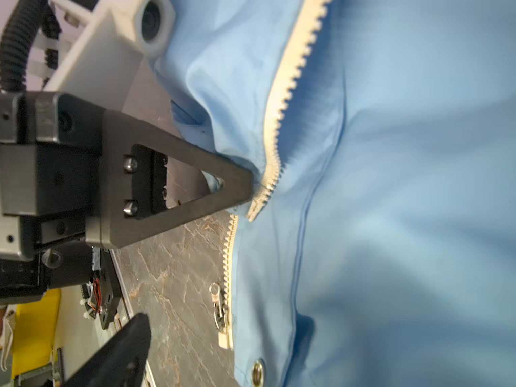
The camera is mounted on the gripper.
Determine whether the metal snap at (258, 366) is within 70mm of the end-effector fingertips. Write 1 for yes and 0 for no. 1
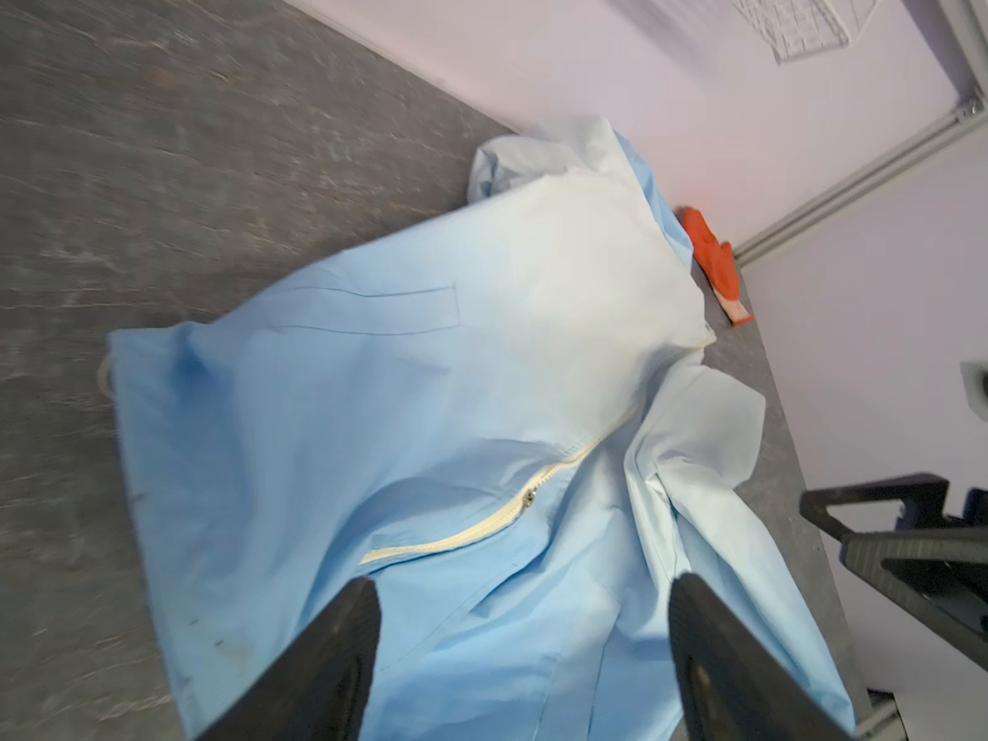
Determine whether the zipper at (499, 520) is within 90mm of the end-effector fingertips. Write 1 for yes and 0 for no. 0
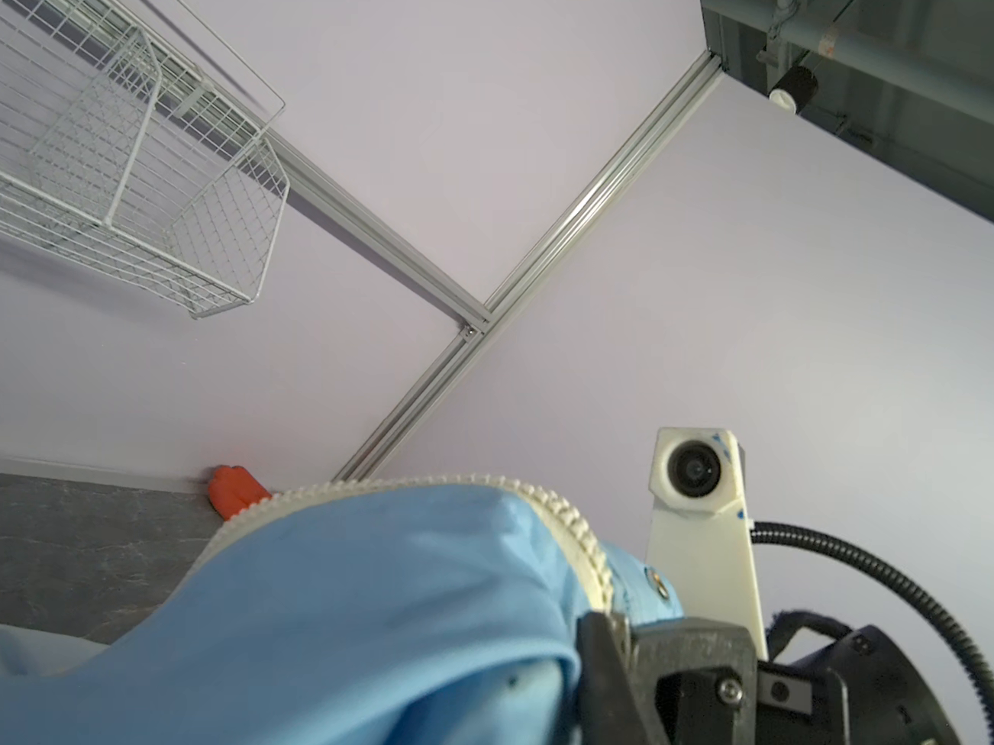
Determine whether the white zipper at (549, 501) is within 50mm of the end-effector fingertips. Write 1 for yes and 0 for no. 1
